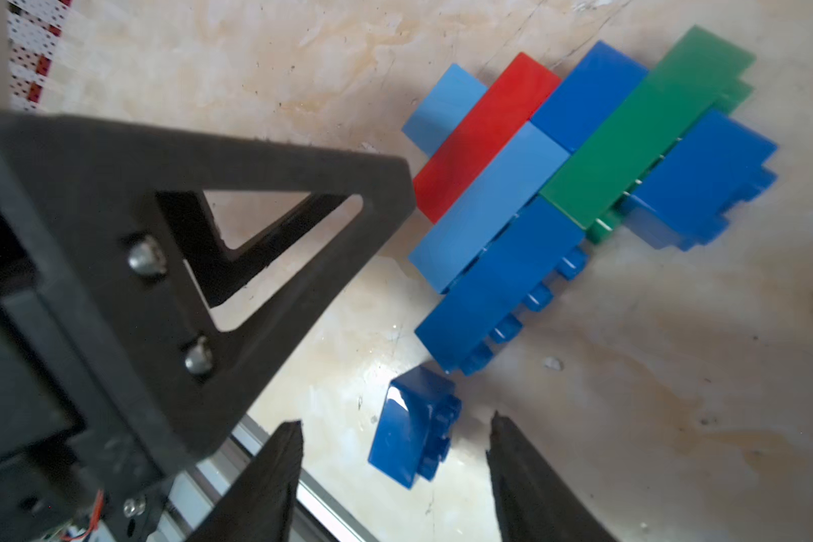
How far from the green brick at (703, 63) is the small blue brick at (420, 412) (cm)? No need to be exact. Tell me briefly.
Answer: About 13 centimeters.
